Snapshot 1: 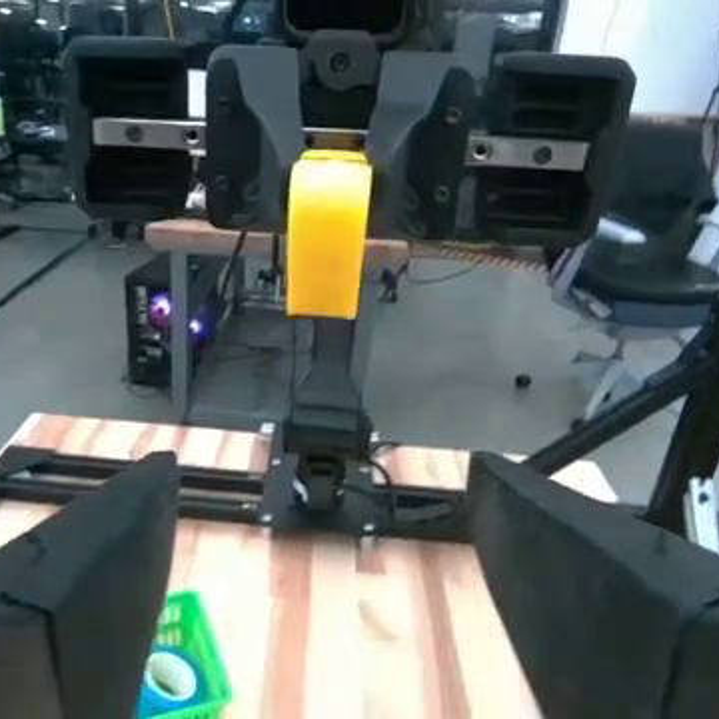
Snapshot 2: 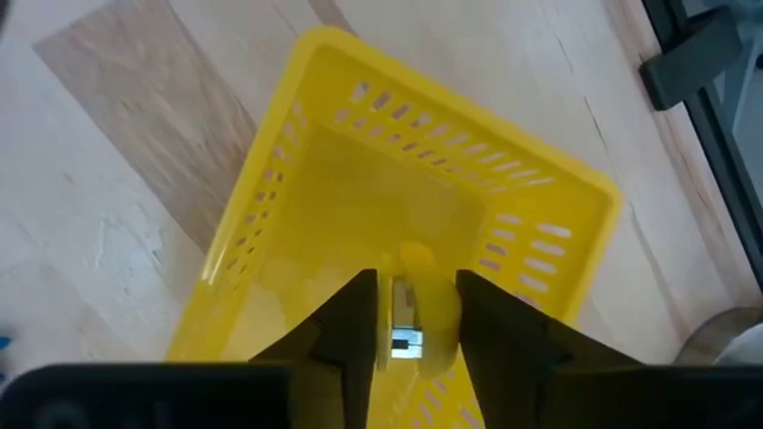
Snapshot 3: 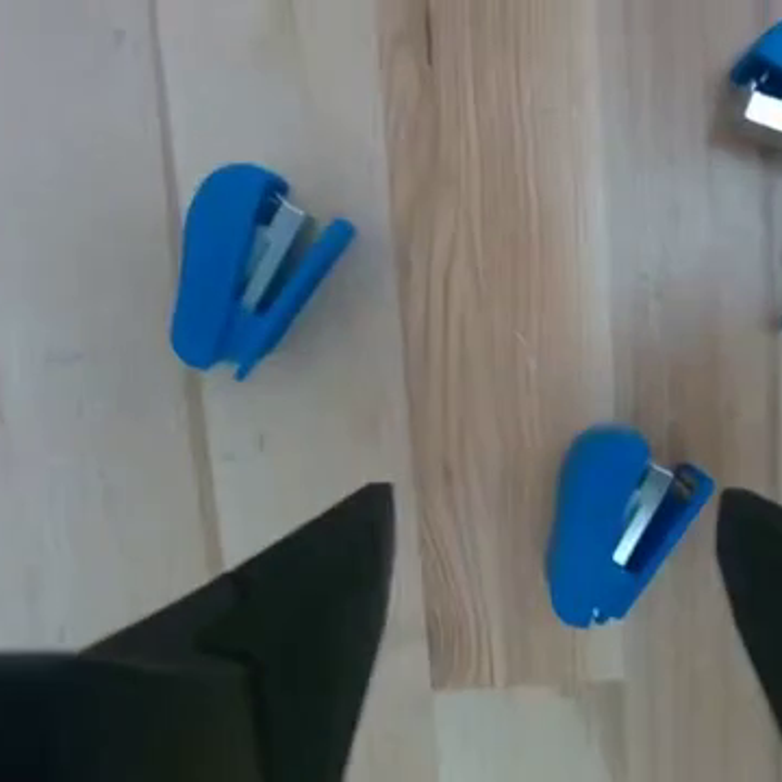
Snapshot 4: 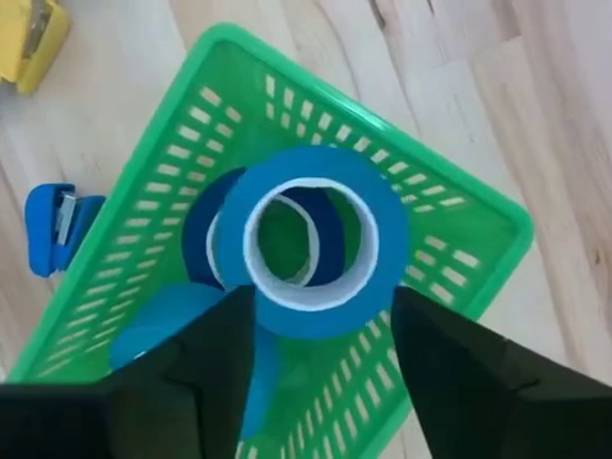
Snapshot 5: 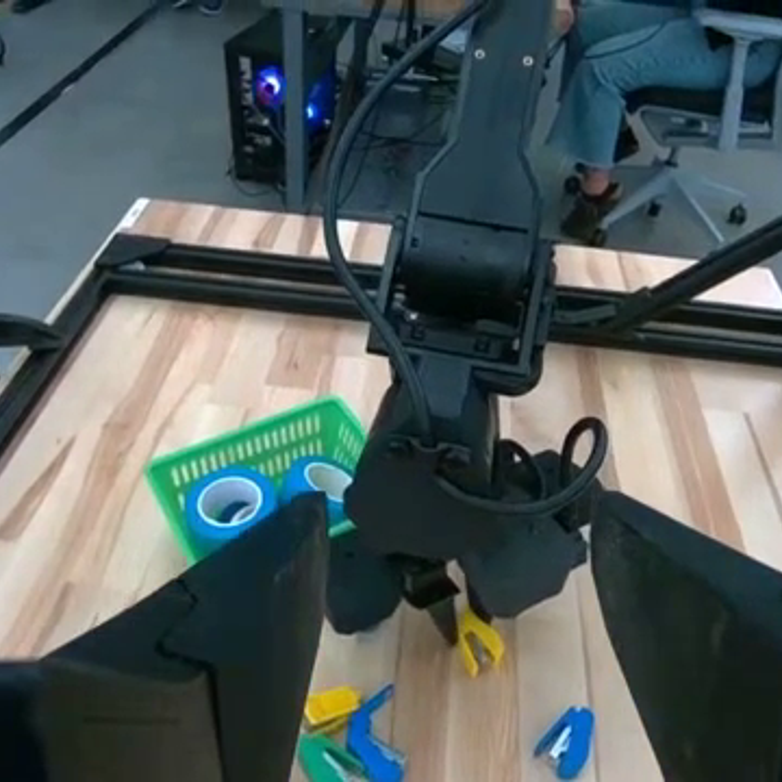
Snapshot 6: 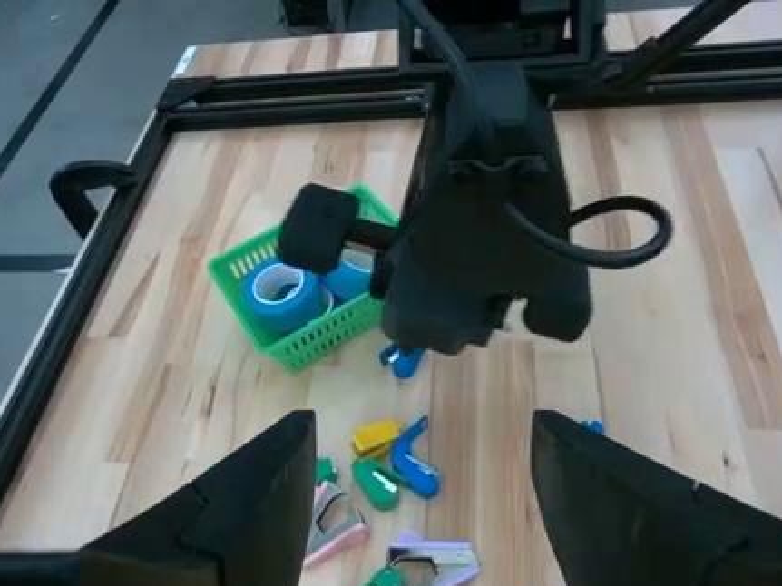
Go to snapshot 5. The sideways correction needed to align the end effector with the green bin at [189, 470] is 15.9 cm to the left.
